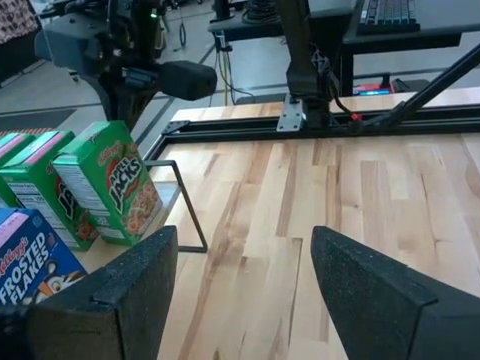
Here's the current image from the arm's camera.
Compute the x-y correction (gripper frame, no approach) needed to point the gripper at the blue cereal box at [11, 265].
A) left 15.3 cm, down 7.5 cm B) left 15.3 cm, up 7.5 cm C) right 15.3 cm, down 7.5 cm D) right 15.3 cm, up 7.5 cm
A
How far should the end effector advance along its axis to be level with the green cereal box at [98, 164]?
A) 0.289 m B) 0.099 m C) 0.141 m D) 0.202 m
D
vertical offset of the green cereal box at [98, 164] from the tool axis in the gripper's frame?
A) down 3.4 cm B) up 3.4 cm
A
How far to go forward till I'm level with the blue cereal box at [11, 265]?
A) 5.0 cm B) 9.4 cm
B
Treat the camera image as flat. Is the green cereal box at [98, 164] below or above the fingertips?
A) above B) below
A
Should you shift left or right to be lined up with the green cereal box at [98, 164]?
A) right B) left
B
